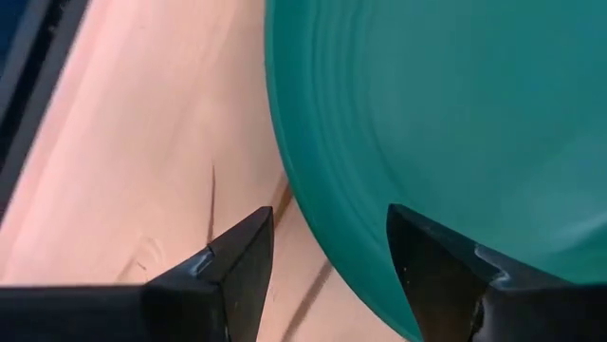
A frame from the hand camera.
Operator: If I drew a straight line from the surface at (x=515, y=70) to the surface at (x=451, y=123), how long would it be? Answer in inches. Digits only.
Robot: 1.4
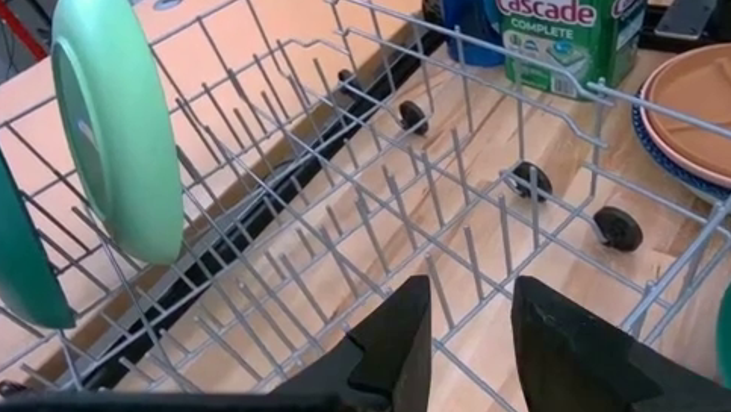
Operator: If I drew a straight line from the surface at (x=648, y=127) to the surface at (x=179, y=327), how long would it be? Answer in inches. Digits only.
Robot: 18.6
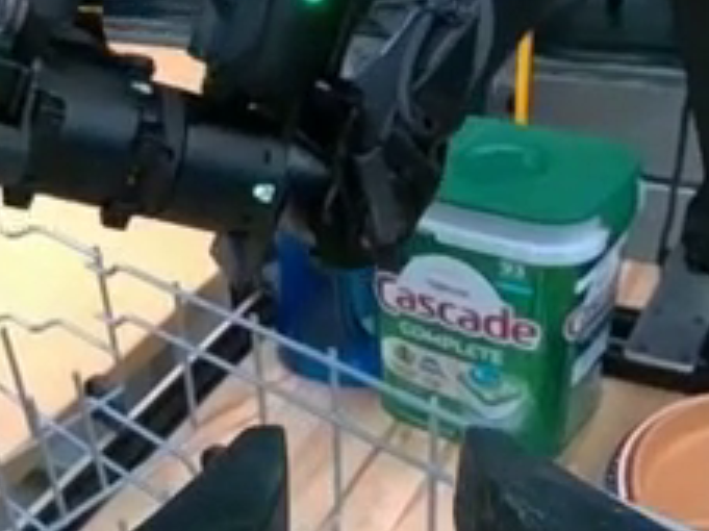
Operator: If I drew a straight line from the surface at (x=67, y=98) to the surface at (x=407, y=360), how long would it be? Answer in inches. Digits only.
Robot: 15.3
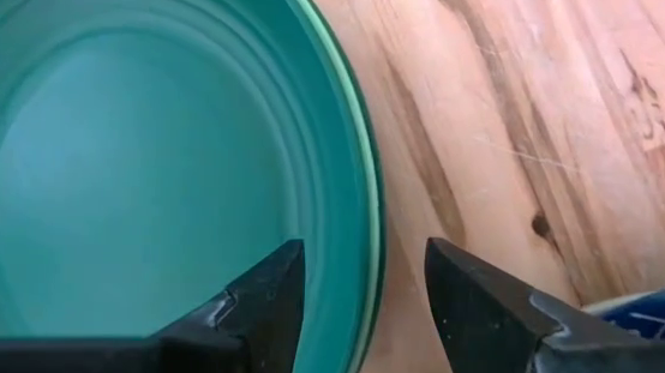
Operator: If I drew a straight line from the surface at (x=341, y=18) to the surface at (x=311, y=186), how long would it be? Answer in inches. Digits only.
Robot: 2.8
